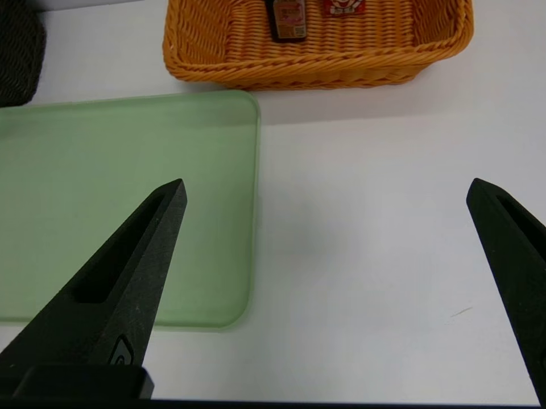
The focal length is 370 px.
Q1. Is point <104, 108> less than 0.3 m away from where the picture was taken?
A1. No.

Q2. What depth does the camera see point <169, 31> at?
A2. 0.383 m.

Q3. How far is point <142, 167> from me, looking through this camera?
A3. 0.443 m.

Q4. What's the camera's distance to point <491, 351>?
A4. 0.314 m.

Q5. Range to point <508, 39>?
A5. 0.401 m.

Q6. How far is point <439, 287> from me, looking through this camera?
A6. 0.339 m.

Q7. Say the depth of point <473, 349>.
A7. 0.318 m.

